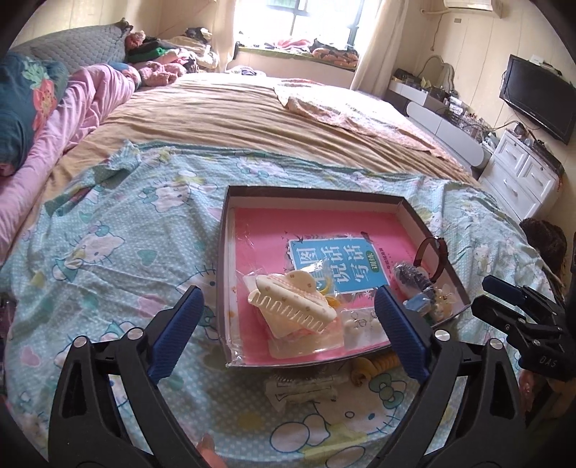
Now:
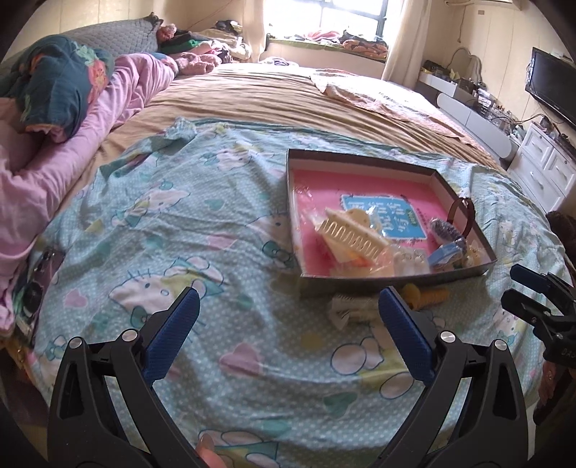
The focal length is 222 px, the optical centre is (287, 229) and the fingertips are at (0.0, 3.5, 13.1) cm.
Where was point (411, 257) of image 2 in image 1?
[366, 322]
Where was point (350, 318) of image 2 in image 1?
[288, 401]
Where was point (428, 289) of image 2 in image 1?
[386, 356]
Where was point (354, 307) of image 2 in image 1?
[292, 391]
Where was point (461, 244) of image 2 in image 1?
[430, 294]
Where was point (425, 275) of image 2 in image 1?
[379, 348]
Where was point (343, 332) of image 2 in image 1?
[282, 412]
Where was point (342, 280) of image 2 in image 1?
[275, 366]
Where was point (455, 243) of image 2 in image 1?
[423, 293]
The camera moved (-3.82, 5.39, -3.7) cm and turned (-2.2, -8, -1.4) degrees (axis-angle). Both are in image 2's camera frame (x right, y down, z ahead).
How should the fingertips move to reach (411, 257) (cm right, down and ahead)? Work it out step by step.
Match in image 1: (366, 322)
Lens distortion: too large to triangulate
Depth ≈ 22.3 cm
Right of the camera ≈ 14.1 cm
Down from the camera ≈ 3.2 cm
Offset = (right, down, depth) - fingertips = (14.1, 3.2, 22.3) - (0.0, 3.5, 13.1) = (14.1, -0.3, 9.2) cm
Between the fingers? no
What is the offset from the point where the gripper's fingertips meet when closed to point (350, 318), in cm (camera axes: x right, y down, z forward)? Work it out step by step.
Match in image 1: (288, 401)
Lens distortion: too large to triangulate
Depth ≈ 17.8 cm
Right of the camera ≈ 5.5 cm
Down from the camera ≈ 7.7 cm
Offset = (right, down, depth) - fingertips = (5.5, 7.7, 17.8) - (0.0, 3.5, 13.1) = (5.5, 4.2, 4.7) cm
Between the fingers? no
